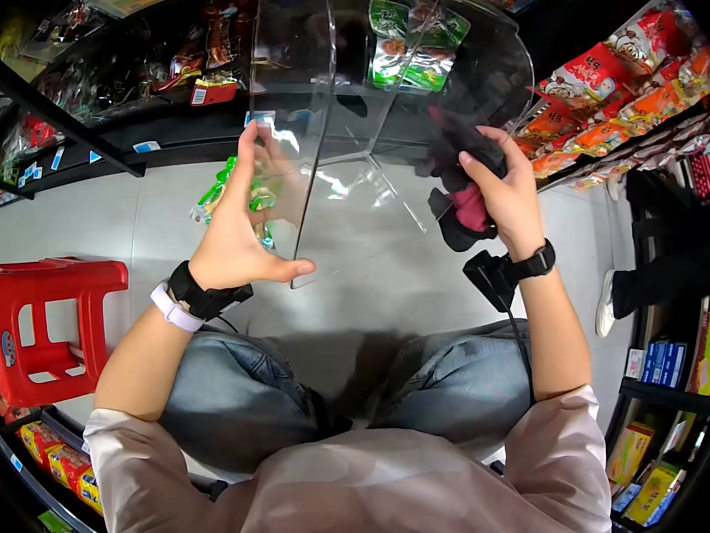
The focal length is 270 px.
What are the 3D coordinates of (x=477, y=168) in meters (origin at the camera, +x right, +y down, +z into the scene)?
(0.120, -0.093, 0.232)

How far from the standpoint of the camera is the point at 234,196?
21.5cm

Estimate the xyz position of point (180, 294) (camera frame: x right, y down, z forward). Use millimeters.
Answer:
(-150, 26, 200)

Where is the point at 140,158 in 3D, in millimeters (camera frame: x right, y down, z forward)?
(-578, -283, 518)

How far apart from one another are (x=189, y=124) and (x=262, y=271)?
1.536 ft

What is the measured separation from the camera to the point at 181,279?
20.9 centimetres

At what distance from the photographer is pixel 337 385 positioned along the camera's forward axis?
64.0cm

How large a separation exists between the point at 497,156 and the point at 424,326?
0.50m

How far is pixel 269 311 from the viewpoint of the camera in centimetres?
62.6

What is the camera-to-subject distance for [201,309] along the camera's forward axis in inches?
8.73

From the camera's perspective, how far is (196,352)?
0.899 feet

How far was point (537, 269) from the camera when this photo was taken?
223 millimetres

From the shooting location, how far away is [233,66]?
34.8 cm

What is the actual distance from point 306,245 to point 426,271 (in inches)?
11.77

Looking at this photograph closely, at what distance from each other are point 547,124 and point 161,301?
53.2cm

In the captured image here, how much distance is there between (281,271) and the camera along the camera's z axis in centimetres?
21.3
